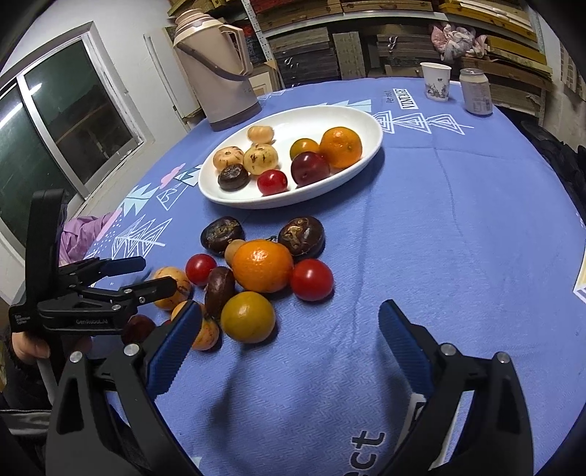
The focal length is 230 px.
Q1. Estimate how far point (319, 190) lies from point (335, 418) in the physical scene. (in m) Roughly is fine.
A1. 0.18 m.

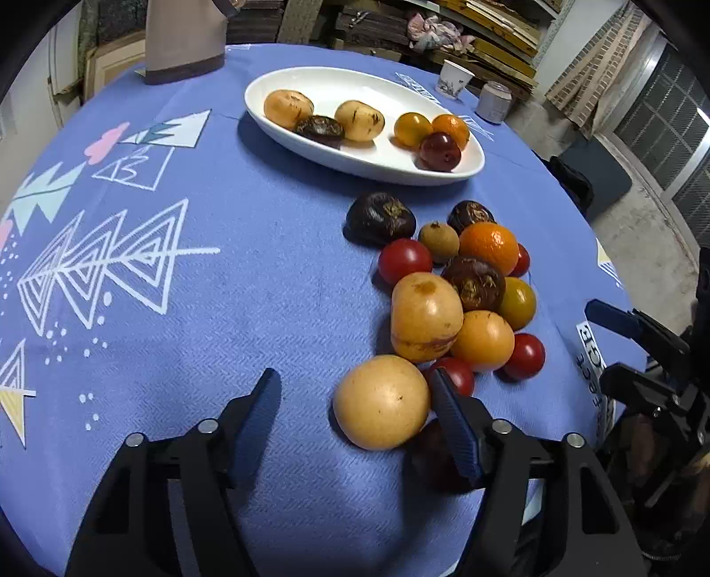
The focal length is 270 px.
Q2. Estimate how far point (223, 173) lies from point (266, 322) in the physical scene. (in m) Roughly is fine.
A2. 0.13 m.

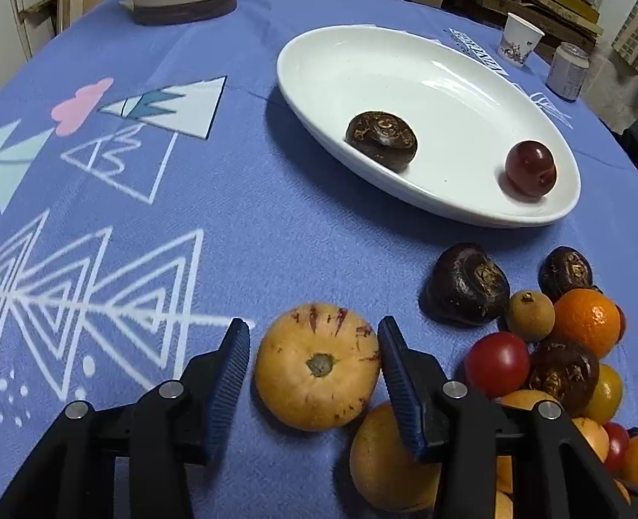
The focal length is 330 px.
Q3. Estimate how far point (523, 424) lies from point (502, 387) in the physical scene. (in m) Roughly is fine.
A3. 0.06 m.

